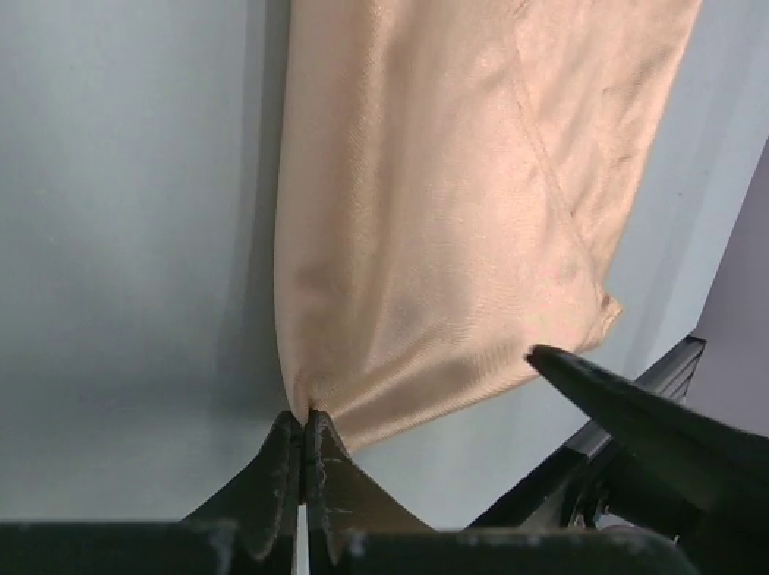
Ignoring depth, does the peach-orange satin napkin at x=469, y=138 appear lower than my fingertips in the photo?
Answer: no
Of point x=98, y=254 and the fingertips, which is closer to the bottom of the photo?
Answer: the fingertips
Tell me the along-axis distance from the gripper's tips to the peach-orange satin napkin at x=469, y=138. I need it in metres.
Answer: 0.074
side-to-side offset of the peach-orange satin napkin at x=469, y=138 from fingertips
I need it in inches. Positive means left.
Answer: -1.9
